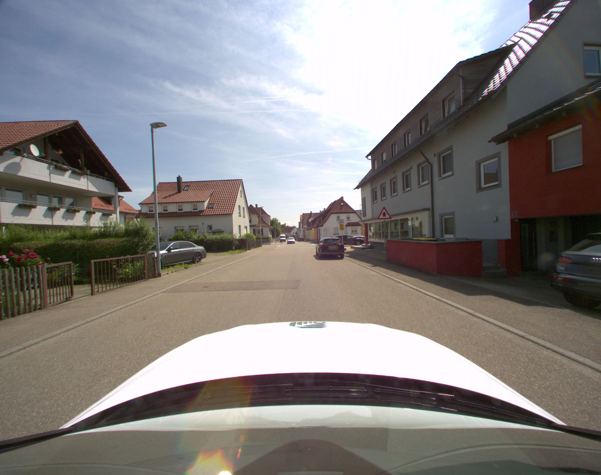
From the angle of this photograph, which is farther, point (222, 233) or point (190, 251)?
point (222, 233)

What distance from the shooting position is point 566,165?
679cm

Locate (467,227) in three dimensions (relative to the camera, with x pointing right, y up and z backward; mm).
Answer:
(7521, 378, -10407)

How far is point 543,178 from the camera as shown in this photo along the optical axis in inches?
285

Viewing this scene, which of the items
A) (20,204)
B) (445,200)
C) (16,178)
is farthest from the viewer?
(20,204)

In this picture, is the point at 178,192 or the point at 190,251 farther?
the point at 178,192

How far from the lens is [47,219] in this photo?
14.1 metres

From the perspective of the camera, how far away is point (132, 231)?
9946 millimetres

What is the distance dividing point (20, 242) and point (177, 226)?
17687 millimetres

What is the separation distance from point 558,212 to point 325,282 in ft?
24.4

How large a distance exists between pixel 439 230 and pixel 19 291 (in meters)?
15.6

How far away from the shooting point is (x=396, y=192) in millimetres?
17369

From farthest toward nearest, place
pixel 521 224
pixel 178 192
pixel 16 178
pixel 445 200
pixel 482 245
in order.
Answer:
pixel 178 192, pixel 16 178, pixel 445 200, pixel 482 245, pixel 521 224

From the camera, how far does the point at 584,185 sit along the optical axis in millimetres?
6231

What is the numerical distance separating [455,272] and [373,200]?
14378 mm

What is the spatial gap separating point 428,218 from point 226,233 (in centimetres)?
2165

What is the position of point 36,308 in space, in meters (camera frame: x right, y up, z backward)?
(-6.06, -1.61, -5.08)

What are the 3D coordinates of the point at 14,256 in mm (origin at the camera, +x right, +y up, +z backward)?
(-10787, -759, -8349)

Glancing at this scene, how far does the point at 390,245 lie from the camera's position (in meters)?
12.2

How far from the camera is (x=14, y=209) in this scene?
12.5 meters

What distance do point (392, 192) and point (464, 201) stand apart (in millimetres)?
7572

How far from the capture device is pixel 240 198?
30.9m

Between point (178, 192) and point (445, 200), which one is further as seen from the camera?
point (178, 192)
